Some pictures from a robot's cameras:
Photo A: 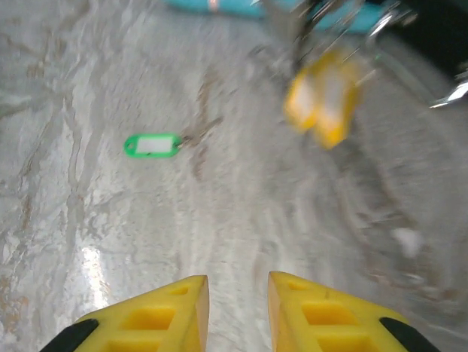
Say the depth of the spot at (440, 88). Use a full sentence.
In camera coordinates, the spot at (440, 88) has a depth of 26.9cm.
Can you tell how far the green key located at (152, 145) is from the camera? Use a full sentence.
The camera is separated from the green key located at (152, 145) by 25.3cm.
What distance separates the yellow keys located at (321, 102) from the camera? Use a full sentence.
The distance from the camera to the yellow keys located at (321, 102) is 15.9cm.
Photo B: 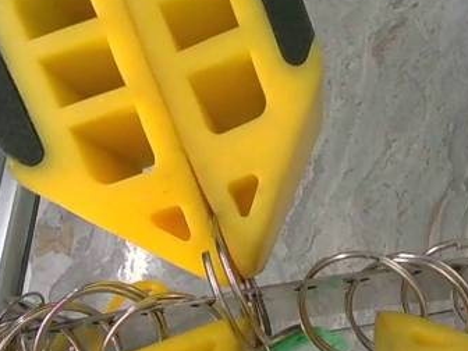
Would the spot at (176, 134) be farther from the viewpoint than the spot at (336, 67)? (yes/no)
no
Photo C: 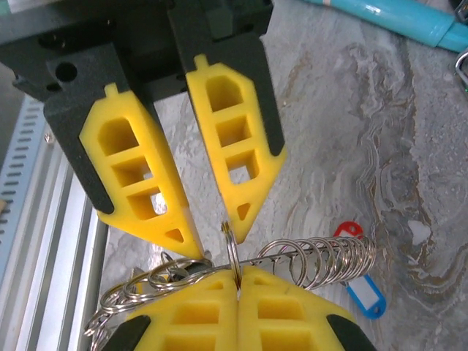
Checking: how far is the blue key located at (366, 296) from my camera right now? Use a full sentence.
Seen from the camera, the blue key located at (366, 296) lies at a depth of 22.7cm.
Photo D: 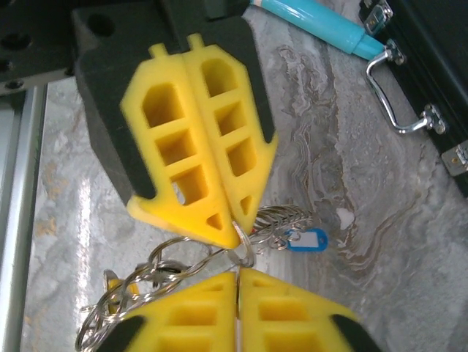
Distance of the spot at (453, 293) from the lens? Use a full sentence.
The distance between the lens and the spot at (453, 293) is 27.0cm.
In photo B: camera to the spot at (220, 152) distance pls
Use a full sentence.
The spot at (220, 152) lies at roughly 8.6cm from the camera.
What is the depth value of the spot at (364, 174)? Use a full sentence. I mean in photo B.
From the lens, the spot at (364, 174) is about 24.4cm away.
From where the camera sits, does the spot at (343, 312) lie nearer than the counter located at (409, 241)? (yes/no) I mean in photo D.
yes
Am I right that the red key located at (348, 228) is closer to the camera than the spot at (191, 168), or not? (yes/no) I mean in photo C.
yes
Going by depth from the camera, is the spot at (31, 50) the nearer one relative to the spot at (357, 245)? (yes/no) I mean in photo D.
yes
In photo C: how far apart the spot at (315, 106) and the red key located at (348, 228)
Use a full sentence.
The Euclidean distance from the spot at (315, 106) to the red key located at (348, 228) measures 13.5cm.
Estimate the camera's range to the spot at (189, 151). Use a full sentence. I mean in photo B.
The camera sees the spot at (189, 151) at a depth of 8.6cm.
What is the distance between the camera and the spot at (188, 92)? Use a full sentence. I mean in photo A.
Along the camera's viewing axis, the spot at (188, 92) is 27.8cm out.
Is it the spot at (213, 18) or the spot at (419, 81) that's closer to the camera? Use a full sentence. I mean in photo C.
Checking the spot at (213, 18) against the spot at (419, 81), the one with less depth is the spot at (213, 18).
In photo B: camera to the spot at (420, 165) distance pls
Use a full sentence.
Along the camera's viewing axis, the spot at (420, 165) is 24.0cm out.
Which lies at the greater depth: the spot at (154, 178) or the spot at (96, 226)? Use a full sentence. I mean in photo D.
Between the spot at (96, 226) and the spot at (154, 178), the one that lies farther from the camera is the spot at (96, 226).
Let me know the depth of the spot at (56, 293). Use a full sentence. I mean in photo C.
The distance from the camera to the spot at (56, 293) comes out to 26.6cm.
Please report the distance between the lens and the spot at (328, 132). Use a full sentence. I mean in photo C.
The spot at (328, 132) appears at a camera distance of 29.7cm.
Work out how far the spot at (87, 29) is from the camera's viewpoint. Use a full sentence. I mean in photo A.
The spot at (87, 29) sits 32.1cm from the camera.
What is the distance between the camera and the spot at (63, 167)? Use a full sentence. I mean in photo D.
As far as I can tell, the spot at (63, 167) is 27.4cm from the camera.
